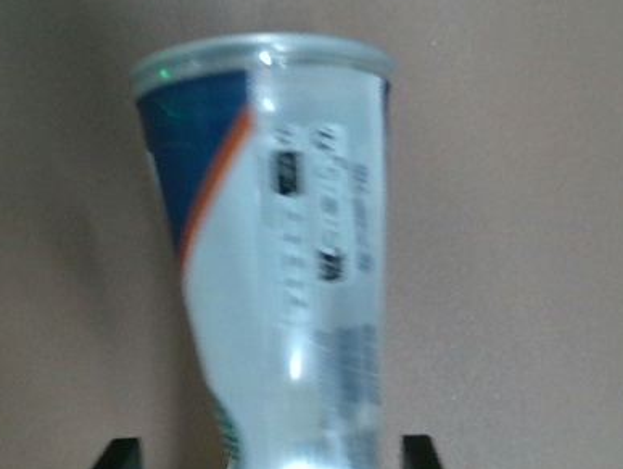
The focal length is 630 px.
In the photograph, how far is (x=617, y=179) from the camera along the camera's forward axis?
246 mm

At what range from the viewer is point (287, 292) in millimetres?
147

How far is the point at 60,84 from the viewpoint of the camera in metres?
0.229

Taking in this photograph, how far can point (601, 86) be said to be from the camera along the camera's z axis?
246 millimetres

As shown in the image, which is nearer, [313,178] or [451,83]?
[313,178]

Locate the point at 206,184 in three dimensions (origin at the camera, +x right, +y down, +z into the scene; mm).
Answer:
(-25, -12, 147)

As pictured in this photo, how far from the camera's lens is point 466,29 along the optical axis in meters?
0.241

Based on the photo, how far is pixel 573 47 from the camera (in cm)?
24.5

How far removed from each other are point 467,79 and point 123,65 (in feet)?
0.429

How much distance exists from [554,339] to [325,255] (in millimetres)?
137

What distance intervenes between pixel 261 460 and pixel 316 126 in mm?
81

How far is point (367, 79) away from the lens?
5.98 inches

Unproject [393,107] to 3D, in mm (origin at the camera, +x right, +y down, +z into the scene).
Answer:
(31, -49, 239)

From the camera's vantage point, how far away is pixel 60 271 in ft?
0.750

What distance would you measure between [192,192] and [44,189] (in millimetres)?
105

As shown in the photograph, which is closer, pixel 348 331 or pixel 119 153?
pixel 348 331

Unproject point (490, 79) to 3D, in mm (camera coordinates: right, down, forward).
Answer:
(69, -60, 242)

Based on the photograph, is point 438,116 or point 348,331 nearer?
point 348,331

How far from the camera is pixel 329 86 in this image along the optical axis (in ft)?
0.476

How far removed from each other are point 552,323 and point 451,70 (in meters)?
0.106

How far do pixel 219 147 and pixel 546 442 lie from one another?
18.1 cm
